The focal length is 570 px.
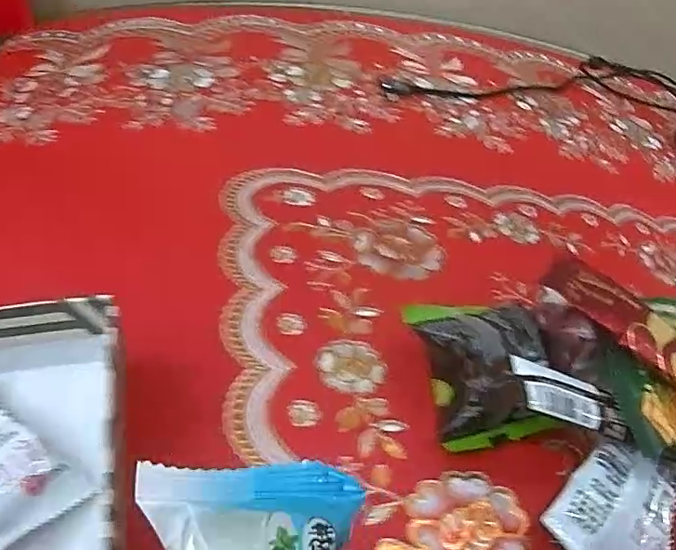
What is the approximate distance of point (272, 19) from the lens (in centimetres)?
51.2

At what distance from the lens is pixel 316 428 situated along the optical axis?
0.689ft

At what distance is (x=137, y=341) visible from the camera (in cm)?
22.6

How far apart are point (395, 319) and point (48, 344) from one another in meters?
0.148

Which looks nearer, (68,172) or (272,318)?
(272,318)

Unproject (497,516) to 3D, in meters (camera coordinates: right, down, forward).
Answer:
(0.063, 0.087, 0.196)

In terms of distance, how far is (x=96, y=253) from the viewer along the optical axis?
0.260m

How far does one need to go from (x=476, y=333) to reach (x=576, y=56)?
0.548 m

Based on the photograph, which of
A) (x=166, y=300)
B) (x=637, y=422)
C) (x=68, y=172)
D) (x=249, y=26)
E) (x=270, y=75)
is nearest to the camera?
(x=637, y=422)

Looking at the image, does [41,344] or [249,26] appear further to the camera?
[249,26]

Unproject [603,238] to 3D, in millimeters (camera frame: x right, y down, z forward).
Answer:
(171, -32, 342)

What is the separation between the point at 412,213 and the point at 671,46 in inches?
22.67

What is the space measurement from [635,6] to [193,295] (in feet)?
2.136

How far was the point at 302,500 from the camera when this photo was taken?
0.352 ft

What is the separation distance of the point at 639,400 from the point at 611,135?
344 mm

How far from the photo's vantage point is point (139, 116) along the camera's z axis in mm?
354

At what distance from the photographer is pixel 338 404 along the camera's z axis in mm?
220

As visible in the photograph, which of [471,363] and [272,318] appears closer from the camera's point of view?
[471,363]

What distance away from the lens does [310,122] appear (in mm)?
371

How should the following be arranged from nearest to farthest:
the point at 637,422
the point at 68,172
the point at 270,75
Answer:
the point at 637,422, the point at 68,172, the point at 270,75

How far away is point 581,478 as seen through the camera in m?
0.195

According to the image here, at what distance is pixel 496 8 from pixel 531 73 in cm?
12.5

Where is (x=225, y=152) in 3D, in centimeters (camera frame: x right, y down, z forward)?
(-6.4, -7.5, 33.2)
